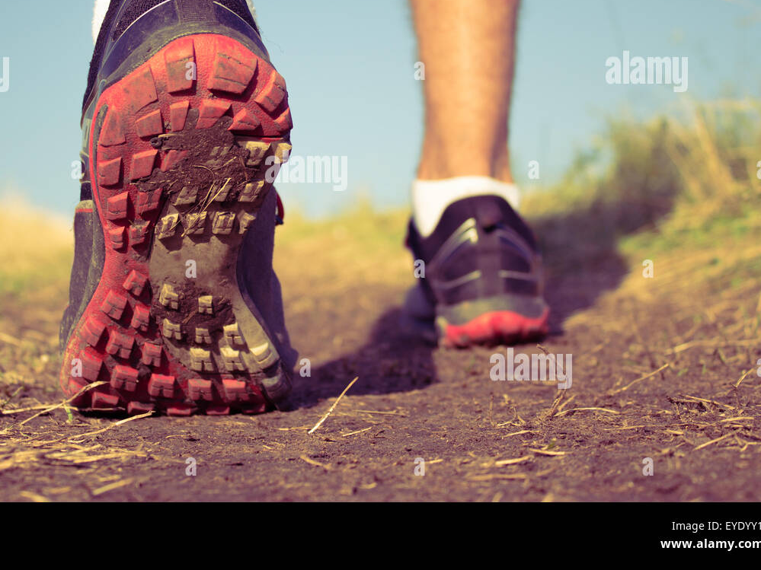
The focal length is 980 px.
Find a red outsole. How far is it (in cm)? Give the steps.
Location: (137, 224)
Endpoints: (140, 411), (203, 36)
Size in pixels = √((203 − 140)² + (411 − 36)²) = 380 px
Real size ≈ 16.8 cm
Distance = focal length × real size ÷ size in pixels = 980 × 16.8 ÷ 380 = 43.3 cm
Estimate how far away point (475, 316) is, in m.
0.655
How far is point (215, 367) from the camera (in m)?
0.464
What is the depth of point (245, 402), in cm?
47.9
